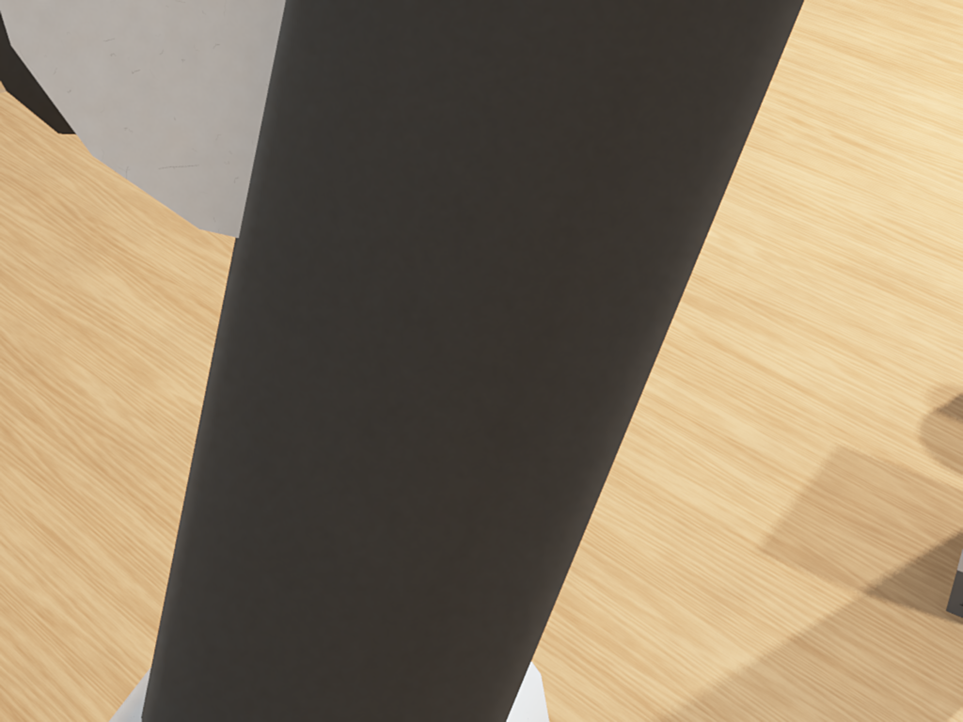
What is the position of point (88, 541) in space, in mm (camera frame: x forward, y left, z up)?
(697, 177, -81)

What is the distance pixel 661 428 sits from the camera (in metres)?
0.792

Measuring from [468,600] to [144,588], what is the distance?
1.400 feet

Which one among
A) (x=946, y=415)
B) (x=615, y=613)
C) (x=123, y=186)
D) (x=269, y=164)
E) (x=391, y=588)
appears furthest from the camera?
(x=123, y=186)

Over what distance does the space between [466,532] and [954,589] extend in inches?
18.44

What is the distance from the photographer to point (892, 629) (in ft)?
2.203

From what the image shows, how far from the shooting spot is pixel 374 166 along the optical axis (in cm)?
22.5

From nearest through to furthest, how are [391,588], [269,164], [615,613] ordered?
[269,164]
[391,588]
[615,613]

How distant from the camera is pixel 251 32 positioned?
24.7 centimetres

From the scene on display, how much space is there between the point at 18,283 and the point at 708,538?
42.6 cm

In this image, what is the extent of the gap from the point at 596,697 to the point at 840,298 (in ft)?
1.223

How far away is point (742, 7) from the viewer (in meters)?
0.211

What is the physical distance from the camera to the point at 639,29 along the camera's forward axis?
206mm

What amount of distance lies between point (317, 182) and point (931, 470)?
59.9 centimetres

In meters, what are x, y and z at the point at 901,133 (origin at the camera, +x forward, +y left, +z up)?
(1.122, -0.305, 0.165)

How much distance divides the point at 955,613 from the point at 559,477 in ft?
1.543

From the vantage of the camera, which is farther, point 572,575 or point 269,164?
point 572,575

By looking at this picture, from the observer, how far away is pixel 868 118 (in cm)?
114.2

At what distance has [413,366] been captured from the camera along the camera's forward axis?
240 millimetres

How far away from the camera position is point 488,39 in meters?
0.207

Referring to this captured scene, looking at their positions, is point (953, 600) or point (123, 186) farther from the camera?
point (123, 186)

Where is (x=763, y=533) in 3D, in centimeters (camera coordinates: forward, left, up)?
(72.3, -13.2, -8.1)

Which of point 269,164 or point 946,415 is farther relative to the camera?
point 946,415
